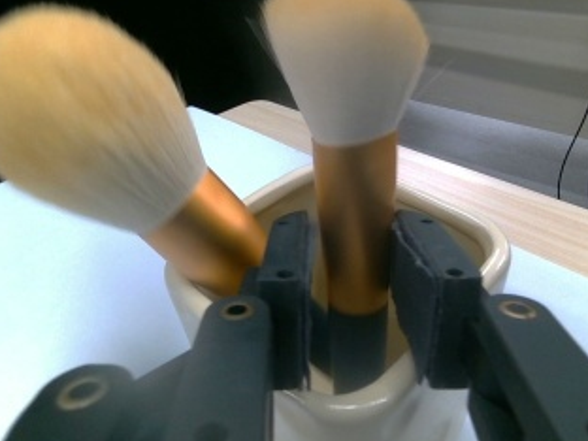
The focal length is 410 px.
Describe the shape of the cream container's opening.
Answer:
Square with rounded corners
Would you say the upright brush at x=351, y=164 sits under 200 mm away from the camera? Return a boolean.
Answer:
True
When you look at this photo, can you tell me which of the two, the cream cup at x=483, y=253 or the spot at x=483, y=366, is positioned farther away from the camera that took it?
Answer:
The cream cup at x=483, y=253 is further away.
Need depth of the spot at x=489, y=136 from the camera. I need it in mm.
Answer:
The depth is 1385 mm.
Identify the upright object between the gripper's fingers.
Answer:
It is a brush with soft, pale bristles, like a makeup brush.
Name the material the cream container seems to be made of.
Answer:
Glazed ceramic
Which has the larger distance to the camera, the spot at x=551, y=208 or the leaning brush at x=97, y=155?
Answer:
The spot at x=551, y=208 is the farther one.
